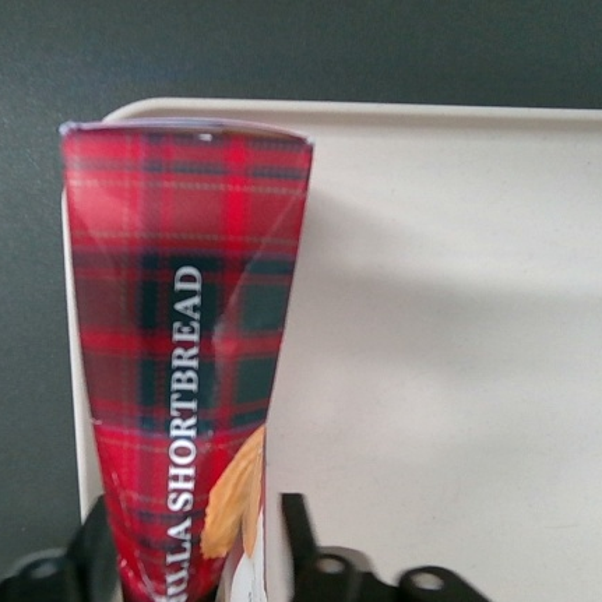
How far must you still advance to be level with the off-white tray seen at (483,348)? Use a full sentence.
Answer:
Along the gripper's pointing direction, the off-white tray seen at (483,348) lies ahead of the fingertips by 0.047 m.
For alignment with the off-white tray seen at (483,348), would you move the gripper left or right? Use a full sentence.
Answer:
The lateral correction needed for the off-white tray seen at (483,348) is to the right.
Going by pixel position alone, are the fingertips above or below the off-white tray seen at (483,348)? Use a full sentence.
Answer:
The fingertips appear below the off-white tray seen at (483,348) in the photo.
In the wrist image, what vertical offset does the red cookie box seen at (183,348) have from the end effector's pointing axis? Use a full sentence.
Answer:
Looking through the wrist camera, the vertical separation between the gripper's forward line and the red cookie box seen at (183,348) is 0.064 m up.
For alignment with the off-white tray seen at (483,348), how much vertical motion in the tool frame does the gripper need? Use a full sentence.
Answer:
In the end effector frame, the vertical misalignment between the approach axis and the off-white tray seen at (483,348) is 0.043 m up.
